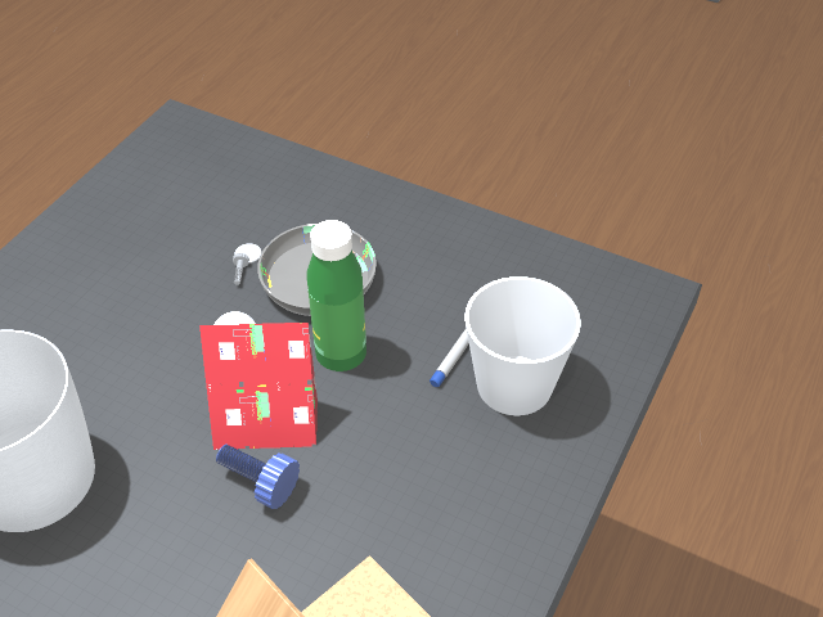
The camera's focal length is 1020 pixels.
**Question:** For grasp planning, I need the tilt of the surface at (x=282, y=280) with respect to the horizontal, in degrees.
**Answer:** 0 degrees

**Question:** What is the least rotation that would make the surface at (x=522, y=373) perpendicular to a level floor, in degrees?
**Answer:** 9 degrees

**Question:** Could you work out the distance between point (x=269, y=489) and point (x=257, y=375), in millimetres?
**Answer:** 87 millimeters

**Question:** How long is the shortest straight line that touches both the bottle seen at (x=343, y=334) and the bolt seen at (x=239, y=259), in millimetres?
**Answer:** 95 millimeters

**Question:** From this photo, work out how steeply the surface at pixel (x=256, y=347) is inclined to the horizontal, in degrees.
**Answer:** 66 degrees

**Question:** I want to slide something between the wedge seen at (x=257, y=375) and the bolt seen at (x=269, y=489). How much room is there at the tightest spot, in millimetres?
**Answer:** 16 millimeters

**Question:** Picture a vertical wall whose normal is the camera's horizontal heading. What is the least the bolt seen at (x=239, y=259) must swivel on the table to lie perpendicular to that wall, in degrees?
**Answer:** 1 degree

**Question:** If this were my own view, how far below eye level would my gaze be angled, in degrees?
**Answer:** 48 degrees

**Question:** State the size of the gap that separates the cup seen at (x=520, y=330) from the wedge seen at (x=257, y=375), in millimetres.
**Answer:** 116 millimeters

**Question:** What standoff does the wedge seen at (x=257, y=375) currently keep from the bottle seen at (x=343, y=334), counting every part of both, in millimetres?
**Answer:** 32 millimeters

